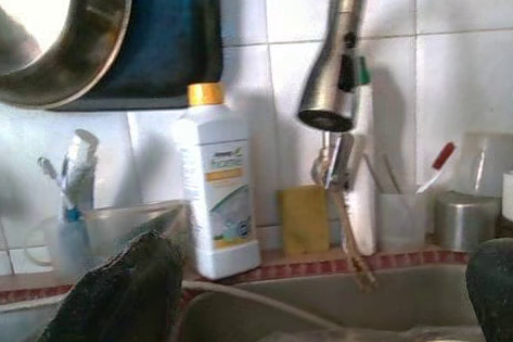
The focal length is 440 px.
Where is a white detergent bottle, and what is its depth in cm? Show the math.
Location: (212, 136)
Endpoints: (203, 84), (234, 273)
Apparent span = sqrt((234 - 203)**2 + (273 - 84)**2) = 192 px
Actual span ~ 22.5 cm
Depth = focal length * actual span / apparent span = 440 * 22.5 / 192 = 51.6 cm
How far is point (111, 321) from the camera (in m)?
0.066
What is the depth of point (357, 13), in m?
0.370
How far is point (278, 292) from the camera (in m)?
0.551
